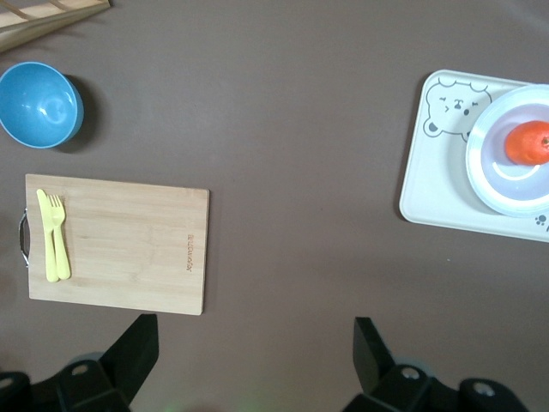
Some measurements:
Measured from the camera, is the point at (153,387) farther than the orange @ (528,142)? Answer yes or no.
yes
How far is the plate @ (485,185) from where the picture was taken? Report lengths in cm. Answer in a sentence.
Along the camera's viewing axis, the plate @ (485,185) is 59.3cm out.
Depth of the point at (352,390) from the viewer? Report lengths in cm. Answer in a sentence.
The point at (352,390) sits 66.1cm from the camera.
